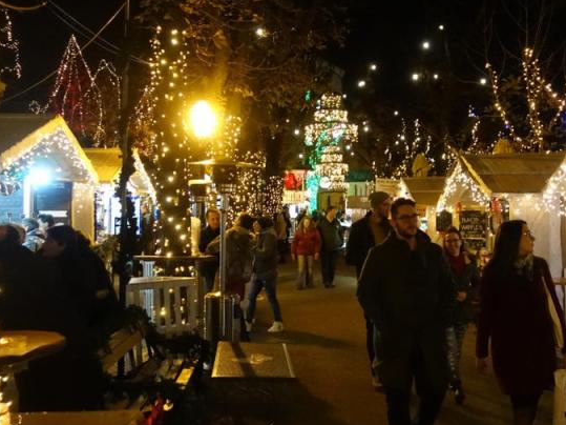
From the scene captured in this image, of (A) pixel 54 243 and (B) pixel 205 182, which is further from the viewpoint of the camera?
(B) pixel 205 182

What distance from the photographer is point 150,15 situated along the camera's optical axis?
47.7 ft

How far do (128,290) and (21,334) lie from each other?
14.9ft

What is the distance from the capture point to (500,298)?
5082 mm

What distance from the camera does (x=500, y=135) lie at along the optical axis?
29241 millimetres

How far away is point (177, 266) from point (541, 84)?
48.6 ft

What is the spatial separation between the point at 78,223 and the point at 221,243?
6539 mm

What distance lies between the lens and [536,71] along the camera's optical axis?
23.1m

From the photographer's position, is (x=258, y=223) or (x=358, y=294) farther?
(x=258, y=223)

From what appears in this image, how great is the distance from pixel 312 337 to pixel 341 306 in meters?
3.49

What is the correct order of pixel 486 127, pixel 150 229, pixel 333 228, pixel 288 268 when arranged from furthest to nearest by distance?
pixel 486 127 > pixel 288 268 > pixel 333 228 > pixel 150 229

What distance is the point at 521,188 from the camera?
43.0 feet

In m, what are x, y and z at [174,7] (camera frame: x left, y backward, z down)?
(1.97, -13.83, -3.73)

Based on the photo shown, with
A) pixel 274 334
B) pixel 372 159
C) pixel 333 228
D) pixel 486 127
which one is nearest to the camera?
pixel 274 334

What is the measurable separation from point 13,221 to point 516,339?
428 inches

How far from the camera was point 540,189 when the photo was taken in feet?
43.0

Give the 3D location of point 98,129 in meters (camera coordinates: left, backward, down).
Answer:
(7.76, -32.17, -3.48)

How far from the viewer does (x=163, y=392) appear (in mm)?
6028

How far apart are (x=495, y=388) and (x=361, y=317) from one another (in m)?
5.38

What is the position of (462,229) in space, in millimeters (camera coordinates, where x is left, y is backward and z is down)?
(-4397, -18389, 423)

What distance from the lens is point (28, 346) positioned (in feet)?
13.3

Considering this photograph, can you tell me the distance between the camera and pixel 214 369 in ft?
23.3

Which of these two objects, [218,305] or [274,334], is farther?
[274,334]
